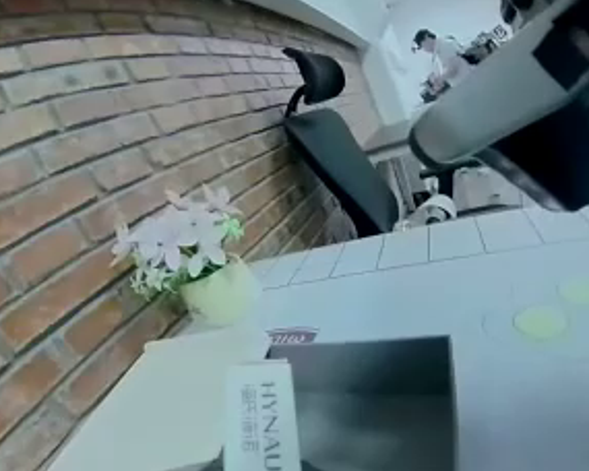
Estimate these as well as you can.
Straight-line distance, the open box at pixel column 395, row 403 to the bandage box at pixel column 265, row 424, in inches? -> 6.5 in
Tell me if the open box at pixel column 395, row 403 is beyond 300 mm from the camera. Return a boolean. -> False
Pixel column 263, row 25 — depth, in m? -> 1.113 m.
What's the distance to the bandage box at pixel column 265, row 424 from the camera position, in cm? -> Roughly 8.3 cm from the viewpoint.
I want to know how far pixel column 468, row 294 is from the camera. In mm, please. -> Maybe 301 mm.
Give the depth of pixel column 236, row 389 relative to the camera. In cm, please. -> I'd say 8.8 cm.
